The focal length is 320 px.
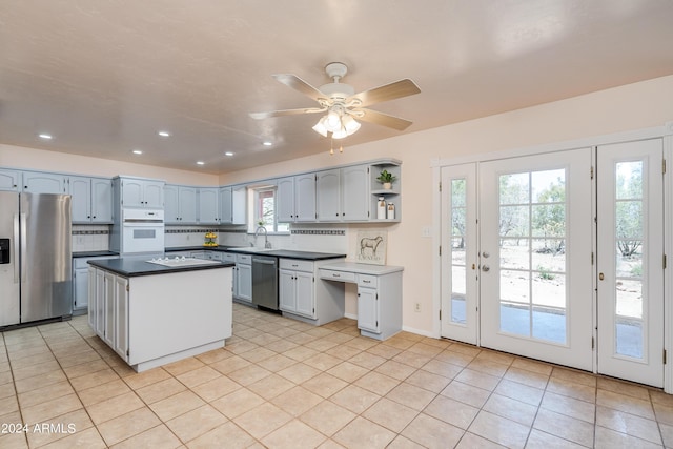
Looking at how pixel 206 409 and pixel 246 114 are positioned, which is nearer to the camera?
pixel 206 409

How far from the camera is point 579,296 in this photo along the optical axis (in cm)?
286

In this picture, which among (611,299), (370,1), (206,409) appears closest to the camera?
(370,1)

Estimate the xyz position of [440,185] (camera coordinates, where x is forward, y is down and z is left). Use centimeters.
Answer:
(367, -44, -118)

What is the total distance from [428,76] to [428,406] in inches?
95.8

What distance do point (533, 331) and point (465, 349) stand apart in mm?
675

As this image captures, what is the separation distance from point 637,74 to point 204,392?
13.4 feet

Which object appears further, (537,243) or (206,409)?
(537,243)

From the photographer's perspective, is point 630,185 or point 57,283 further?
point 57,283

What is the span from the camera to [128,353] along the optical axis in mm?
2791

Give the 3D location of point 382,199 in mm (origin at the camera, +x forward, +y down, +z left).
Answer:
(4098, -320, -580)

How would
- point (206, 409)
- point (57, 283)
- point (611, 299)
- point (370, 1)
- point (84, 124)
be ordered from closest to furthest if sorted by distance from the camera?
1. point (370, 1)
2. point (206, 409)
3. point (611, 299)
4. point (84, 124)
5. point (57, 283)

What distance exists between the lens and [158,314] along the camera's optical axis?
9.66 ft

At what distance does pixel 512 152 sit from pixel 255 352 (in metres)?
3.25

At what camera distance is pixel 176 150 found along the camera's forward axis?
4754 millimetres

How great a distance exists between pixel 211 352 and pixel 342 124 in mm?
2629

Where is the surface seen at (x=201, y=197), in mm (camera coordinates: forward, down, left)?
(6379, -539, 2666)

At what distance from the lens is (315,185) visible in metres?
4.68

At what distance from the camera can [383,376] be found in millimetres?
2773

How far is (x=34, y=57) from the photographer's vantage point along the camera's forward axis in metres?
2.14

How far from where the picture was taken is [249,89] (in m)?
2.65

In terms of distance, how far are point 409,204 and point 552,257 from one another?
1.56 metres

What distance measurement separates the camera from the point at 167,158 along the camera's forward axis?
526cm
